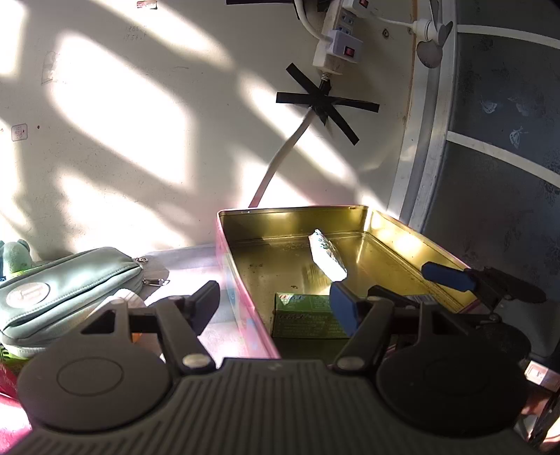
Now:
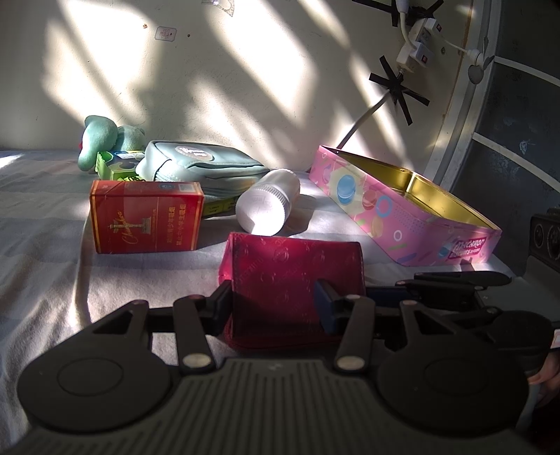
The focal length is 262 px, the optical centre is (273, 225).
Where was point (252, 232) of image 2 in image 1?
hidden
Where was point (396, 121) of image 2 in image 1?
[334, 145]
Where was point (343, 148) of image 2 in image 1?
[260, 203]
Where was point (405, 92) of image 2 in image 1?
[338, 104]
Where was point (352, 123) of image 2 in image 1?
[265, 166]
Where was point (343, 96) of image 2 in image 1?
[242, 137]
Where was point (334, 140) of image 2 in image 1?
[243, 197]
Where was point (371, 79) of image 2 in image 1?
[280, 100]
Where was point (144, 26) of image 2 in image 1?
[2, 131]
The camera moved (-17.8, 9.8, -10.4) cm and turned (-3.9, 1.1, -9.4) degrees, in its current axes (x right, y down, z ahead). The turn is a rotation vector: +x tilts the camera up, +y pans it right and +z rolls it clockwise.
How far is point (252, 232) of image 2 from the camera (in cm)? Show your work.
Same point in image 1: hidden, so can't triangulate
Depth ~ 26.5 cm
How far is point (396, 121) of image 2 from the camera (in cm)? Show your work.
Same point in image 1: (334, 145)
Lens distortion: too large to triangulate
Depth ~ 56.8 cm
